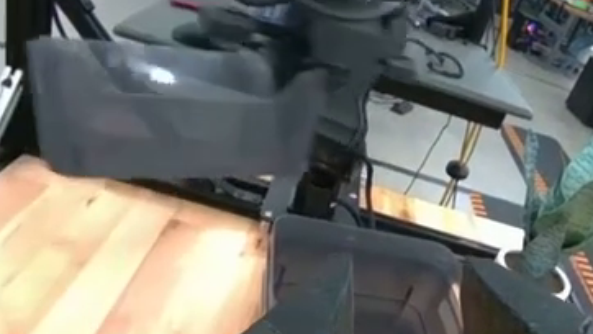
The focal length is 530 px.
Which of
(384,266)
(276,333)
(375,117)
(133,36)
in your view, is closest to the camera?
(276,333)

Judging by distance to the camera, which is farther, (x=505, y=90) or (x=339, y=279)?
(x=505, y=90)

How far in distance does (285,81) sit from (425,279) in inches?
9.81

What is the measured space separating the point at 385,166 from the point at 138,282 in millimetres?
2439

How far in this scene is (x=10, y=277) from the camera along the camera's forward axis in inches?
20.54

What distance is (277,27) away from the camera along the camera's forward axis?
40.3 centimetres

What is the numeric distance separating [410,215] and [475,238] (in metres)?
0.11

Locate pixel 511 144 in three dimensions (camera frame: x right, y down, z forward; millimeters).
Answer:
(1578, -162, 3700)

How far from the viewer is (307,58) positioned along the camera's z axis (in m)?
0.41

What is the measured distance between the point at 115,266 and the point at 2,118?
0.23m

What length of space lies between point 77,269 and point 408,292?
33.1 centimetres

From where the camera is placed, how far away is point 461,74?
103.7 centimetres

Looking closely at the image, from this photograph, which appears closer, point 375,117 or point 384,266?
point 384,266

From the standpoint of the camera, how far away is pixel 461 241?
737mm

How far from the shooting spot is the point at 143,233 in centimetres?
61.8

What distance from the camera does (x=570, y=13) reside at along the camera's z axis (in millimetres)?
5094

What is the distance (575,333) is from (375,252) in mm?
454

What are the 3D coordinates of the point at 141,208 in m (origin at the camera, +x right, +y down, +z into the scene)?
(-0.180, 0.050, 0.655)

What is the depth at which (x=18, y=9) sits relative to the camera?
61.7 centimetres

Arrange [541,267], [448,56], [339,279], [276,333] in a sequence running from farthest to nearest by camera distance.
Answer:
[448,56], [541,267], [339,279], [276,333]

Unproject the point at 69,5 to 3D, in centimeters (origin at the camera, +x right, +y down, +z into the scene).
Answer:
(-24.3, -17.5, 61.4)

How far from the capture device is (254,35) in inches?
16.08
